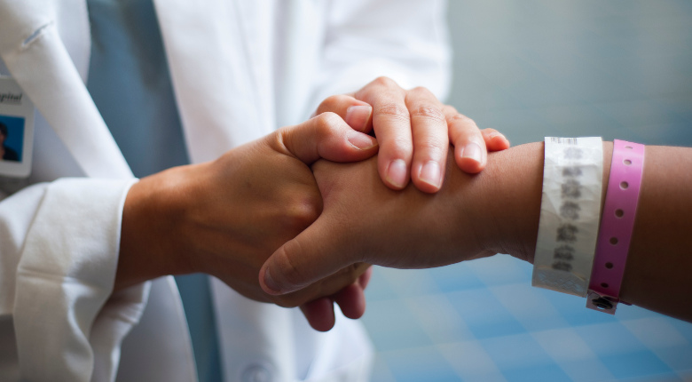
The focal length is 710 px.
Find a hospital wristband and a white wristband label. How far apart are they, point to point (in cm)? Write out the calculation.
Hospital wristband: pixel (617, 225), depth ~ 32.3 cm
White wristband label: pixel (568, 213), depth ~ 32.7 cm
Gap across the image ~ 2.1 cm
Depth gap = 32.7 - 32.3 = 0.4 cm
Distance = sqrt(gap across the image**2 + depth gap**2) = sqrt(2.1**2 + 0.4**2) = 2.1 cm
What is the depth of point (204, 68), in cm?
43.7
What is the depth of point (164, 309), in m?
0.42
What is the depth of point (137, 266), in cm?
39.2
